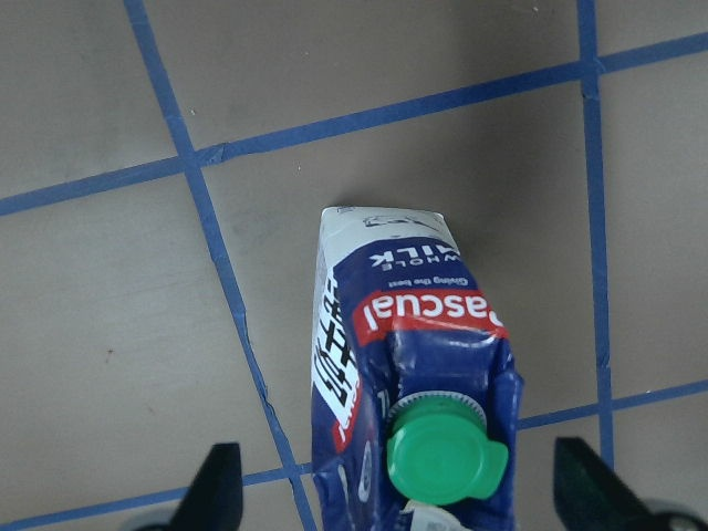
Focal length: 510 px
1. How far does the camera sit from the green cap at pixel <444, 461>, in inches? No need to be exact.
6 inches
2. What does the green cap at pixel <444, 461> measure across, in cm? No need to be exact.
3 centimeters
